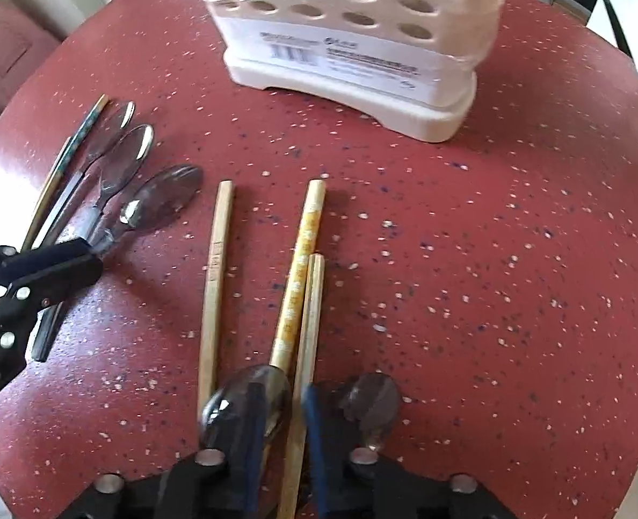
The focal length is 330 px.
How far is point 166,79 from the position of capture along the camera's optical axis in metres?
0.216

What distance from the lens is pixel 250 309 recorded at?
0.149 meters

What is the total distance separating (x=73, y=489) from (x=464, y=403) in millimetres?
225

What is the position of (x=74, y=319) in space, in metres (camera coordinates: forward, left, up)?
(0.156, 0.145, -0.031)

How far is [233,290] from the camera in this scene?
15.3cm

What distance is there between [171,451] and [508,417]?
0.164 metres

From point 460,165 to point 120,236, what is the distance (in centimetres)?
19.8

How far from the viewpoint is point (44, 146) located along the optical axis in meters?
0.218

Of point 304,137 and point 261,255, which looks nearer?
point 261,255

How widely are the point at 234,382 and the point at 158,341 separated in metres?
0.051

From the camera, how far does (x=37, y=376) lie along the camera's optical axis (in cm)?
14.6

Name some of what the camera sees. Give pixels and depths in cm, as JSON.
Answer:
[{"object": "chopstick", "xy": [312, 310], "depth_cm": 14.2}]

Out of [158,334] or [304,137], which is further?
[304,137]

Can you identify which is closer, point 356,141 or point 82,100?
point 356,141

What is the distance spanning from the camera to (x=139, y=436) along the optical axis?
0.432 ft

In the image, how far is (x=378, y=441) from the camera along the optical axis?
121mm

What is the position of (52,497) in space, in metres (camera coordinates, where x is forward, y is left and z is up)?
(0.117, 0.171, -0.147)

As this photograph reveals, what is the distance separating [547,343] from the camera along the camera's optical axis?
5.20 inches
